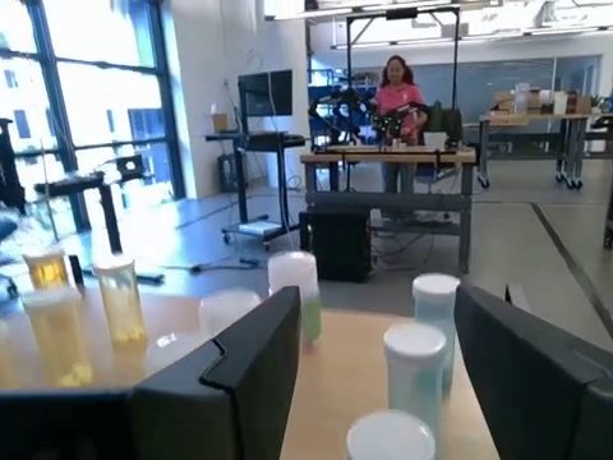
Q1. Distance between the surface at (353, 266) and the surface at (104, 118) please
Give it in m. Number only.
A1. 3.07

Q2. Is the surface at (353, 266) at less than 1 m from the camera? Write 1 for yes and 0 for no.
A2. 0

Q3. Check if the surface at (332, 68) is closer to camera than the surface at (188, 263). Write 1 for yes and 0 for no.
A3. 0

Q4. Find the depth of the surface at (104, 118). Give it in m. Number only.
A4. 4.31

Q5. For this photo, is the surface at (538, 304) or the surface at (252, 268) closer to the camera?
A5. surface at (538, 304)

